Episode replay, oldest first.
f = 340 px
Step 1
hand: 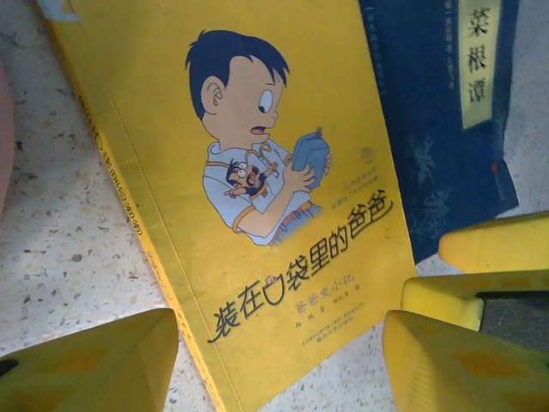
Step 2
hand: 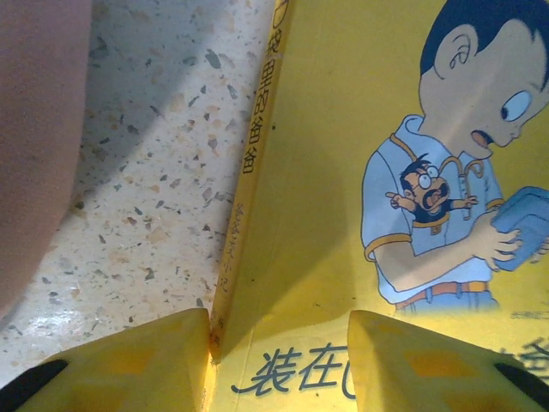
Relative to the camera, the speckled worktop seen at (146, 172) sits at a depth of 9 centimeters.
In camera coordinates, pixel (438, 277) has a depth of 10 centimeters.
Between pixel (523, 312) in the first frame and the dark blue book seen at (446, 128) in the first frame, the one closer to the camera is pixel (523, 312) in the first frame.
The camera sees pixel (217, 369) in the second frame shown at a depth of 9 centimeters.
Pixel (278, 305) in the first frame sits 17 centimeters from the camera.
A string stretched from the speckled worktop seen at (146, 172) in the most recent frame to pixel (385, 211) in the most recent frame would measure 7 centimeters.
